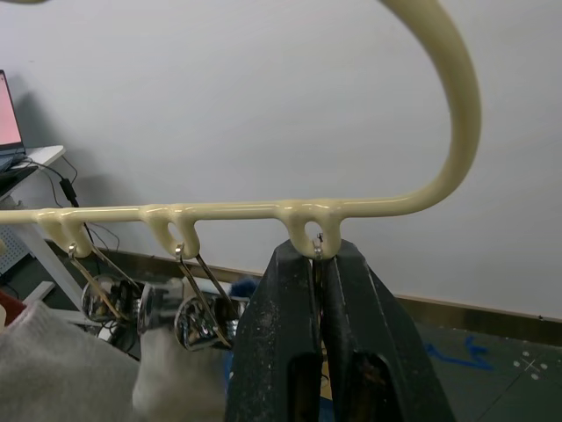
depth of the spot at pixel (291, 305)
Answer in cm. No need to be exact.
Maybe 7 cm.

how far away is the spot at pixel (440, 69) from the camera in this shot
Answer in cm. No need to be exact.
It's about 7 cm away.

Does the spot at pixel (282, 246) or the spot at pixel (71, 200) sit farther from the camera?
The farther one is the spot at pixel (71, 200).

So is the spot at pixel (436, 187) further from the camera than 10 cm, would you say?
Nope.

So how far away from us is the spot at pixel (251, 212) in this picture, in cm? No need to be exact.
The spot at pixel (251, 212) sits about 9 cm away.

Is the separation between the spot at pixel (270, 319) and the camera under 2.8 cm?
Nope.

What's the spatial distance between the spot at pixel (440, 69) and the spot at pixel (291, 305), in cm? No need to be exact.
It's about 6 cm.

